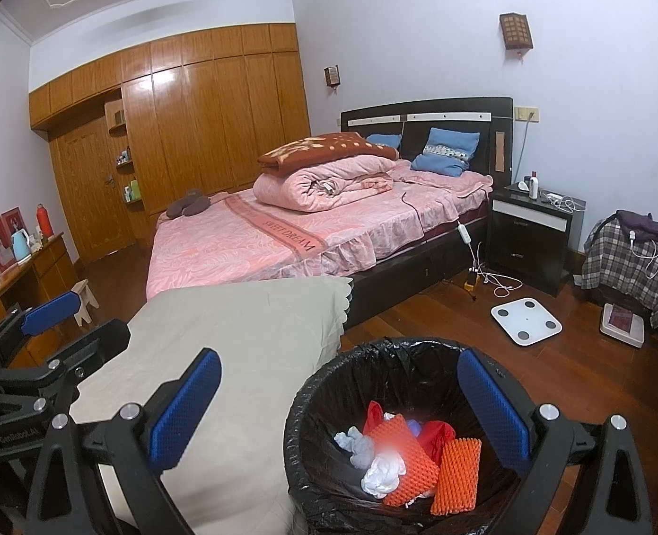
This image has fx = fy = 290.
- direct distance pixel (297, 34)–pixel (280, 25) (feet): 0.9
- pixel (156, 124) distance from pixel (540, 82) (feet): 11.7
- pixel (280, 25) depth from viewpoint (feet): 9.1
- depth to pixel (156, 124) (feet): 8.5
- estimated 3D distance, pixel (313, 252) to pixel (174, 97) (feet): 9.7
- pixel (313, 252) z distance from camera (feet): 3.6
